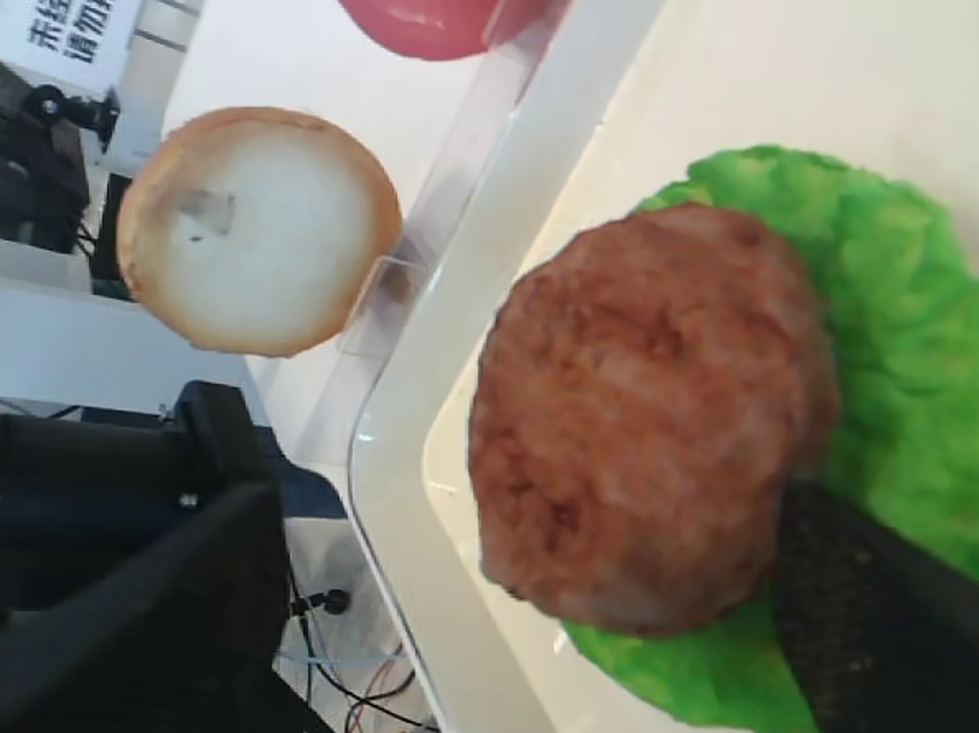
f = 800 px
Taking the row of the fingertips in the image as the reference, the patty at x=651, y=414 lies above it.
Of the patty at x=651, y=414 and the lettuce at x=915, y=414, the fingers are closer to the patty.
